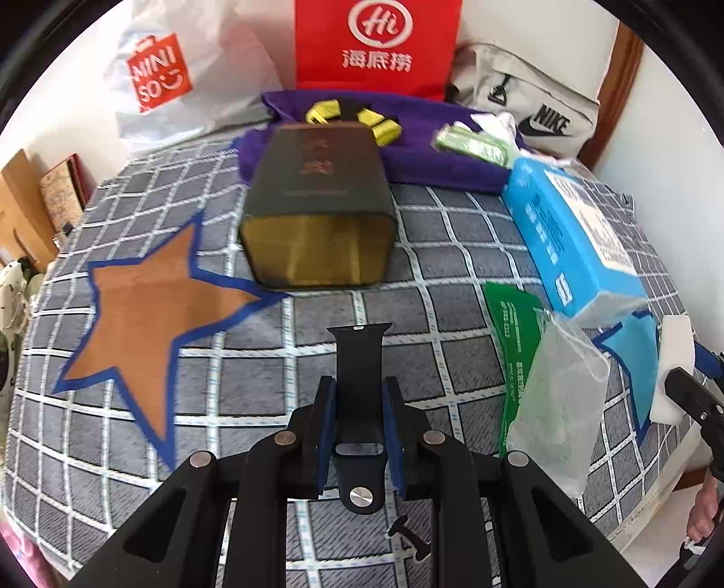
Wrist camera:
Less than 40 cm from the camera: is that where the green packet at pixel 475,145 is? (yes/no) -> yes
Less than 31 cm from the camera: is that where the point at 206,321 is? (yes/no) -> yes
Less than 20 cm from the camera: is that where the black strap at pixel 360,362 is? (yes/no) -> yes
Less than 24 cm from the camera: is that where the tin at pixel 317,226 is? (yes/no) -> yes
